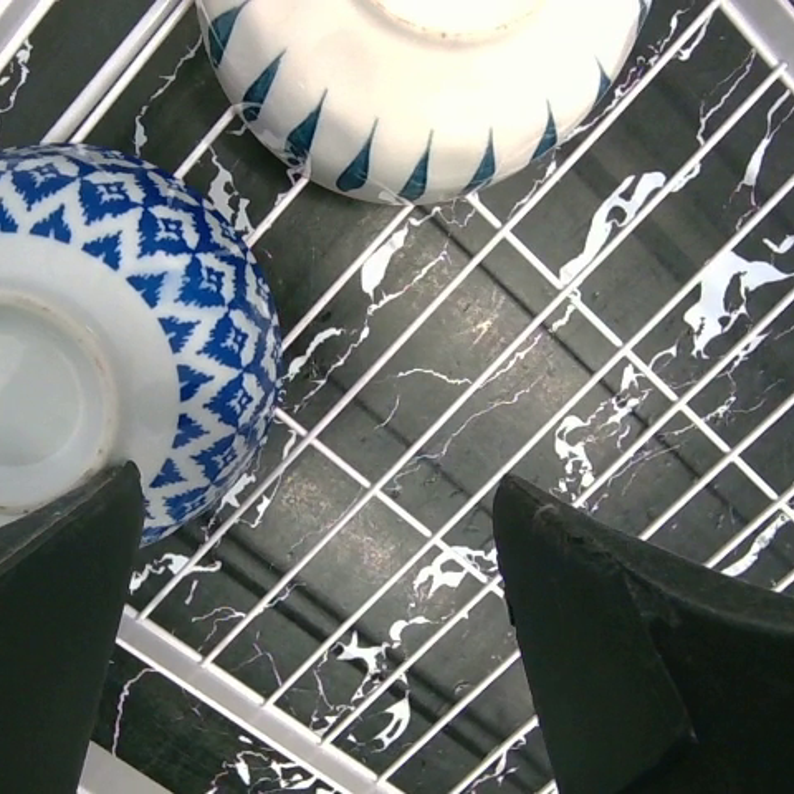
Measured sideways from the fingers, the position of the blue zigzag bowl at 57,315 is 2.1 inches to the left.
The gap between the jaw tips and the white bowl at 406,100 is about 3.4 inches.
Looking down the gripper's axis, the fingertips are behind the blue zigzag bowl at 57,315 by 0.7 inches.
